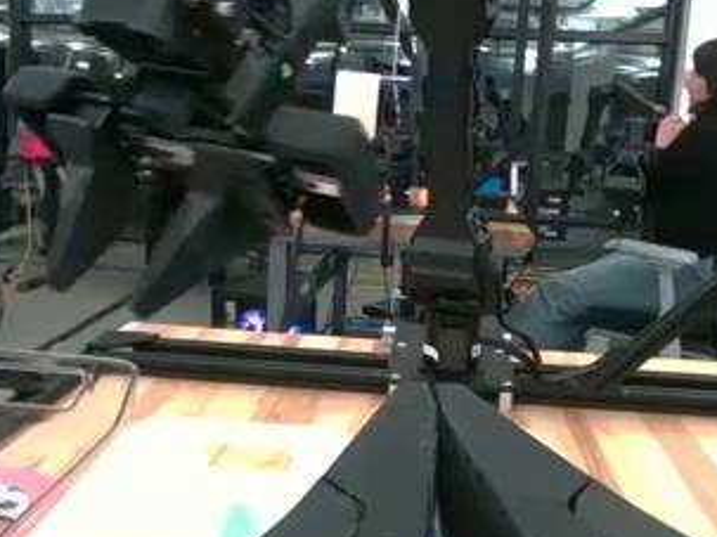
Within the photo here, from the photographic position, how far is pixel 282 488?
475 mm

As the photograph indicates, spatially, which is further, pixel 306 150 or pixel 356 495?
pixel 306 150

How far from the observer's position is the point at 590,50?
4167 millimetres

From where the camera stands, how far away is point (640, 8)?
4.103 metres

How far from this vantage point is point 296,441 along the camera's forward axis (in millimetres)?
471

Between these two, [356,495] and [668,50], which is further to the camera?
[668,50]

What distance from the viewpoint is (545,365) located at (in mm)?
809

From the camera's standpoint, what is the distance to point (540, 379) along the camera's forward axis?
2.513 ft

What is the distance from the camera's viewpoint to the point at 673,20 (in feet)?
13.309

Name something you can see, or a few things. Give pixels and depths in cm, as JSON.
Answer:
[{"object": "table", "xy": [680, 474], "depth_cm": 61.8}]

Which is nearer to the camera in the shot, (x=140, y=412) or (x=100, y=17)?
(x=100, y=17)

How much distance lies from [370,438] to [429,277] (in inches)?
24.93

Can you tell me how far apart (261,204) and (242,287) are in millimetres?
2597

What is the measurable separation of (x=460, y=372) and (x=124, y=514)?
16.06 inches

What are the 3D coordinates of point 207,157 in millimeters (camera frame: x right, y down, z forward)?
(-67, -49, 341)

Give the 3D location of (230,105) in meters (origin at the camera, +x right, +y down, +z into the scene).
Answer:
(-0.057, -0.073, 0.346)

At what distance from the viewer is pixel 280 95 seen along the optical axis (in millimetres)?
361

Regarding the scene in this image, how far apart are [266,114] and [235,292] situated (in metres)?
2.591
